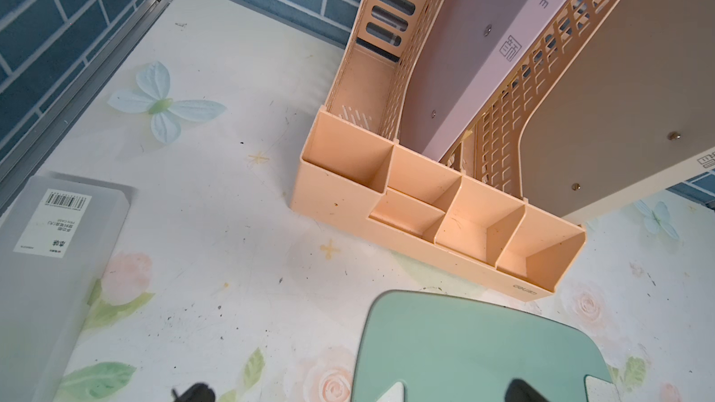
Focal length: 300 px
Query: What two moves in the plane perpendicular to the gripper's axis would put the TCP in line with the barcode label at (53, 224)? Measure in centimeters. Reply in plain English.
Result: The gripper should go 25.6 cm to the left and 3.2 cm down.
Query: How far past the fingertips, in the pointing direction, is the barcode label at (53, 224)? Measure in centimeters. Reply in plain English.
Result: Roughly 16.2 cm.
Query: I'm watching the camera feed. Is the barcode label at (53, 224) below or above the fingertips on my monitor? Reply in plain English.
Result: The barcode label at (53, 224) appears above the fingertips in the picture.
